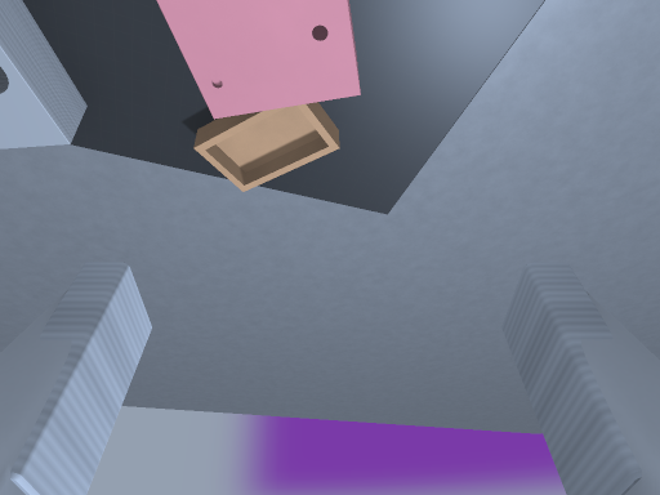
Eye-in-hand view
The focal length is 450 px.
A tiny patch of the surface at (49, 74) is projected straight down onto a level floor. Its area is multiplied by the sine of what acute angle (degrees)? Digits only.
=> 0
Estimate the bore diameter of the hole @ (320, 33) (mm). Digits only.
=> 10
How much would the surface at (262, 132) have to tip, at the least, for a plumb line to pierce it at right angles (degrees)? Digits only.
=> 0
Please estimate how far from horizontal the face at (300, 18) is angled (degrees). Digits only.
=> 0
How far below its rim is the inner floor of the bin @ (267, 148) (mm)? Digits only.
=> 17
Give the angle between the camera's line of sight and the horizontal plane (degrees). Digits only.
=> 35
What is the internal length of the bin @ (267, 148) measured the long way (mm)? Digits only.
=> 94
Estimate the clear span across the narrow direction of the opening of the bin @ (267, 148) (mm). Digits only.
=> 53
